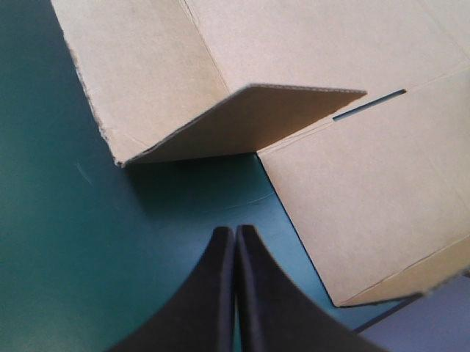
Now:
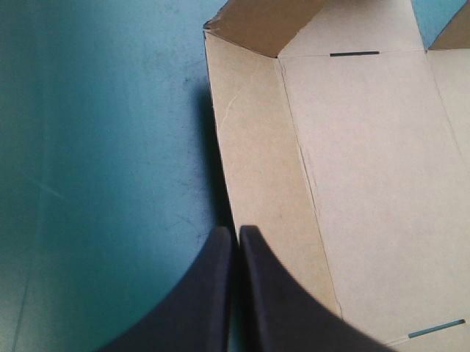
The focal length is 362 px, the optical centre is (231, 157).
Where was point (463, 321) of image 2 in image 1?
[402, 90]
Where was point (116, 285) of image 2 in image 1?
out of view
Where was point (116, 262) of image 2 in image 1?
out of view
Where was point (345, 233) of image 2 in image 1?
[233, 32]
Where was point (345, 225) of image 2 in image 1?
[232, 24]
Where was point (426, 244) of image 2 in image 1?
[337, 22]
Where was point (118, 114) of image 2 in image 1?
out of view
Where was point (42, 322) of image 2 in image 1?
out of view
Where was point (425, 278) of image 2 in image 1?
[342, 55]
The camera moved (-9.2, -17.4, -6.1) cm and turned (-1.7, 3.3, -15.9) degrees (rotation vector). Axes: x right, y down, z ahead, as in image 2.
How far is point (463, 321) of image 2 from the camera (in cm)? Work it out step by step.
Same point in image 1: (402, 90)
Lens distortion: small
Corrected for the turn = (402, 90) rotated by (1.7, -3.3, 15.9) degrees = (391, 126)
Disparity in y = 126 - 321 = -195 px
Pixels from centre = 126 - 157 = -31 px
Depth = (focal length · move down - pixels from centre · move ahead) / disparity = (362 · (-17.4) - (-31) · (-6.1)) / (-195) = (-6298.8 - 189.1) / (-195) = -6487.9 / (-195) = 33.3 cm
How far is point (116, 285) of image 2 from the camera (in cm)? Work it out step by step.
Same point in image 1: out of view, so can't triangulate
Estimated depth ≈ 28.9 cm
